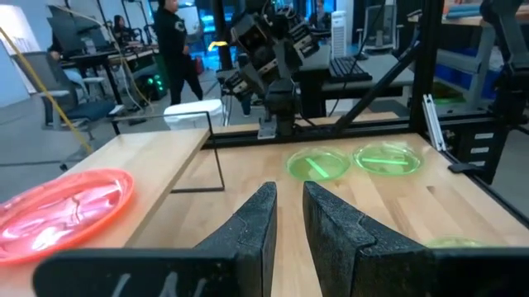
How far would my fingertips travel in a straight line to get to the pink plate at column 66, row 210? Roughly 33.4 centimeters.
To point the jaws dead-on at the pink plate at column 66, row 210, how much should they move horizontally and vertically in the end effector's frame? Left by 25.4 centimeters, down by 12.2 centimeters.
